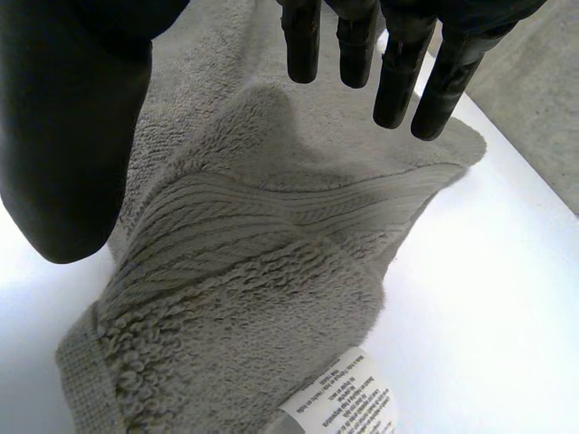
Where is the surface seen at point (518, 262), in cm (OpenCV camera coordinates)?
(23.8, 5.0, 36.1)

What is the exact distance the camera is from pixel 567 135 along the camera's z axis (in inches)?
20.99

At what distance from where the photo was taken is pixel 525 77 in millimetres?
560

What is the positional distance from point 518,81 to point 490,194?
10.92 inches

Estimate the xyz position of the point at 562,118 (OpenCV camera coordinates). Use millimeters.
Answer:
(418, -144, 534)

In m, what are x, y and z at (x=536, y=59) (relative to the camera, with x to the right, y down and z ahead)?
(0.386, -0.240, 0.546)

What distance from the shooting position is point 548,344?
12.17 inches

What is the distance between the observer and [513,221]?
0.407m

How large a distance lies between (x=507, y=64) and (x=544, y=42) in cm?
5.2

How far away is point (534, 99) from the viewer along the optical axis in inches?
21.88

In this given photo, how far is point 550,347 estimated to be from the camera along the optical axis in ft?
1.008

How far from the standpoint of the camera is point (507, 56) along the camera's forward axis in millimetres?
572

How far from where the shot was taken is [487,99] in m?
0.603

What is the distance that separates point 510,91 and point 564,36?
9.3 cm

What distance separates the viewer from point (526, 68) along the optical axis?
1.829 ft
